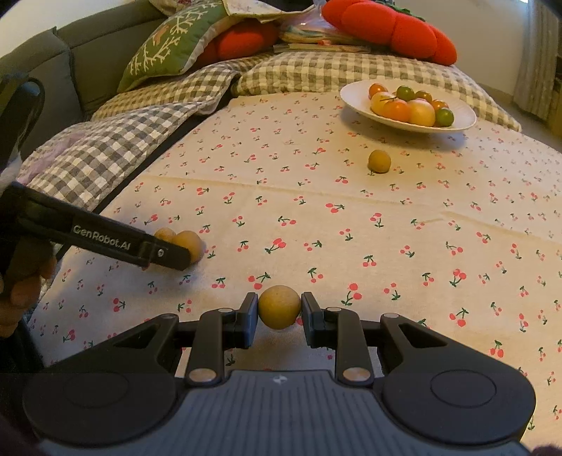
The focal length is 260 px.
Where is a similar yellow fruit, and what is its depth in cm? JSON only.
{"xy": [280, 301], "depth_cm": 13.2}
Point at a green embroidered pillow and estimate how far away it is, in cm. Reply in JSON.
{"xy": [170, 51], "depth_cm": 45.9}
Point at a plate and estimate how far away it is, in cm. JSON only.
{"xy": [354, 94], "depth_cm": 35.3}
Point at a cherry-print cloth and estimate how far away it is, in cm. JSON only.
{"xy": [451, 241], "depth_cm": 19.1}
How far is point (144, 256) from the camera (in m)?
0.137
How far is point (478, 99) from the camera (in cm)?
33.6
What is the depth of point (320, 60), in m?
0.438
